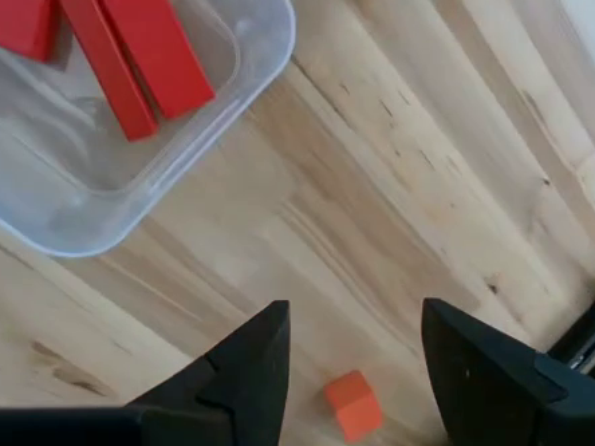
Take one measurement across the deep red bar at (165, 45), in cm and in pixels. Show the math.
Physical size ≈ 2.9 cm
Endpoints: (134, 61), (186, 35)
Size in the image = √((186 - 134)² + (61 - 35)²) = 58 px
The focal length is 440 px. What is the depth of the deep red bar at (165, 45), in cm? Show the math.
Distance = focal length · physical size / size in the image = 440 · 2.9 / 58 = 22.0 cm
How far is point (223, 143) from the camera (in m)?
0.252
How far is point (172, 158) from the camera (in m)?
0.246
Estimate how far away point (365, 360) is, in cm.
31.7
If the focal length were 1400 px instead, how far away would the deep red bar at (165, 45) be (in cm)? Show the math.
Distance = focal length · physical size / size in the image = 1400 · 2.9 / 58 = 70.0 cm
